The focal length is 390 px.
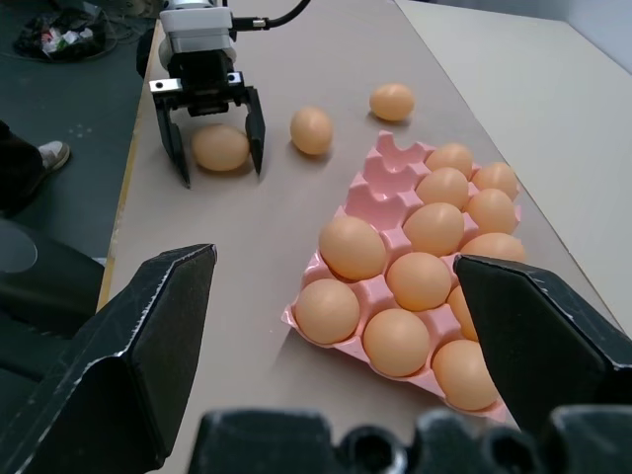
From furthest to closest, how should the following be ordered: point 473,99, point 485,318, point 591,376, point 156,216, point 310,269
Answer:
point 473,99 → point 156,216 → point 310,269 → point 485,318 → point 591,376

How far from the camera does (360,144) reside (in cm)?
40.4

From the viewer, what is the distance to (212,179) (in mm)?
335

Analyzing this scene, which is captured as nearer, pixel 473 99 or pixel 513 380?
pixel 513 380

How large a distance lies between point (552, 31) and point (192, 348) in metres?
0.962

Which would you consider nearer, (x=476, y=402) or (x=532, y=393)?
(x=532, y=393)

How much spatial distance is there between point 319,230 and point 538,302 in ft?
0.827

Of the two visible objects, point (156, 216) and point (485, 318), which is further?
point (156, 216)

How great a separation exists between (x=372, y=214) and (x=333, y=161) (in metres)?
0.089

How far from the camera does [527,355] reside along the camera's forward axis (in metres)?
0.073

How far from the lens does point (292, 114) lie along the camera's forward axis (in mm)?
419

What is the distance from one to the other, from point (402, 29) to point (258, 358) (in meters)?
0.608

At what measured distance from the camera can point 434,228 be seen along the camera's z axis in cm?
27.8

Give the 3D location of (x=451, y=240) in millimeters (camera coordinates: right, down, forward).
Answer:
(100, 4, 280)

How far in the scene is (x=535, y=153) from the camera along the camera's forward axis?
1.492 ft

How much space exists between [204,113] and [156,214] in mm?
112

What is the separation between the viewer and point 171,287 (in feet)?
0.230

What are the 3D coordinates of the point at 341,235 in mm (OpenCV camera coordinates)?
(19, 0, 255)

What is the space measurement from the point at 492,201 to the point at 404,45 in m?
0.391

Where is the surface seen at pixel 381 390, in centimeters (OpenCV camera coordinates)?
(4.3, 9.6, 24.1)

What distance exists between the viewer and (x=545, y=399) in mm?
68

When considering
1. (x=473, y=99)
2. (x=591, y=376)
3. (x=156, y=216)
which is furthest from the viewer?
(x=473, y=99)

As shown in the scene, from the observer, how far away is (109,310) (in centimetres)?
6.3
